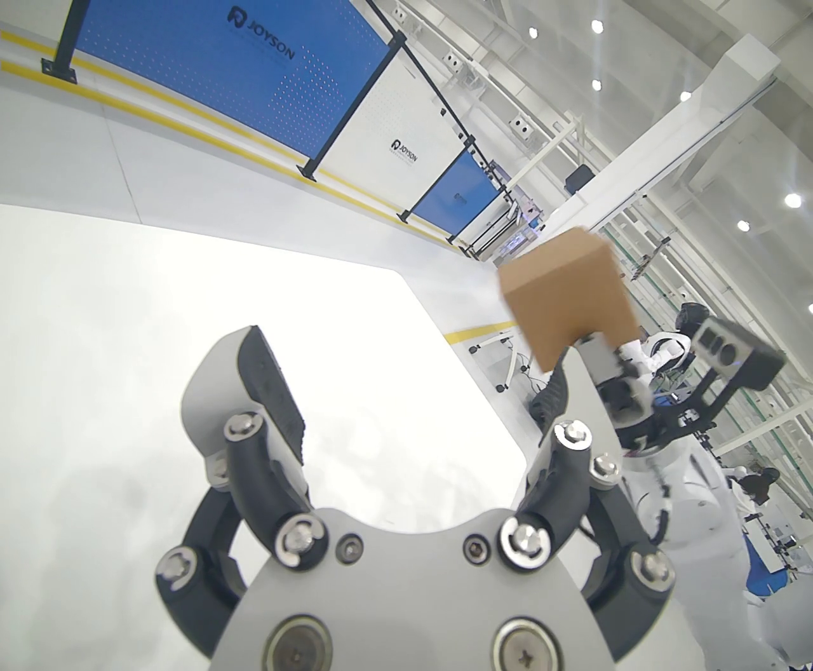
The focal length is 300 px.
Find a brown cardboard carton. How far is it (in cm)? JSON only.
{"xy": [563, 292], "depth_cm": 22.1}
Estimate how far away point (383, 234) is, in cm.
294.0
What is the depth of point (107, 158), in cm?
115.2
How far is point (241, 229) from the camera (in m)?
1.523
